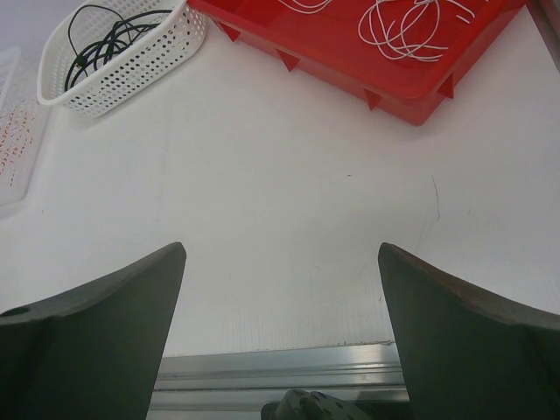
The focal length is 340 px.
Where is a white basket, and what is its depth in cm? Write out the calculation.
Position in the image: (24, 117)
Endpoints: (24, 62), (24, 196)
Size in pixels = 196 - 62 = 134 px
Physical size: about 27.8 cm
Distance = focal length * physical size / size in pixels = 340 * 27.8 / 134 = 70.5 cm
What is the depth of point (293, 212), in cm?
41.0
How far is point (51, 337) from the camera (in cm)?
6.6
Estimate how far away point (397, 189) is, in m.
0.36
